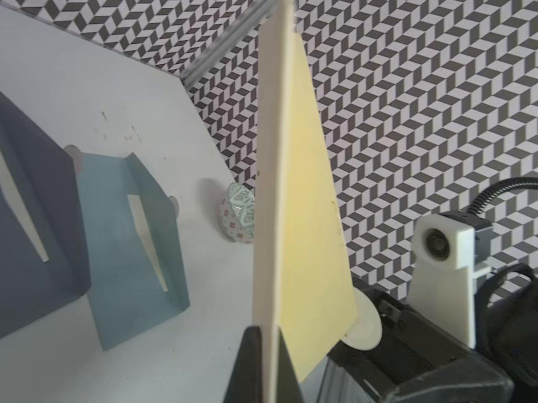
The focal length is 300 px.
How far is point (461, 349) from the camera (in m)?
0.19
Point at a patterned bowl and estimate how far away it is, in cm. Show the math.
Position in the image: (237, 227)
Edges: (235, 240), (238, 183)
Size in the image = sqrt((238 - 235)^2 + (240 - 183)^2) = 57 px
Real size ≈ 10.8 cm
Depth = focal length * real size / size in the image = 300 * 10.8 / 57 = 56.8 cm
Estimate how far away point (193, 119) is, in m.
0.74
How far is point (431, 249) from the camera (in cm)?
21.8
